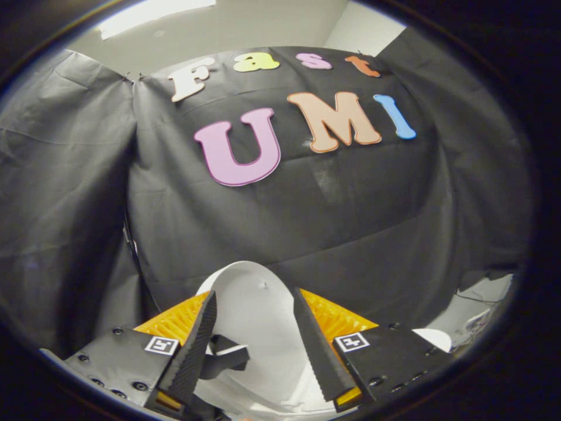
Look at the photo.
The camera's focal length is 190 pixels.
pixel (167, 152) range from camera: 60.8 cm
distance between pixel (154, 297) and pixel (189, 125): 76.1 cm
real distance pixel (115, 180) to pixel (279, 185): 57.4 cm
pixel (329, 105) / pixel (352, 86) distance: 25.7 cm
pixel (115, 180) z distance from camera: 47.0 cm
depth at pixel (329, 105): 63.7 cm
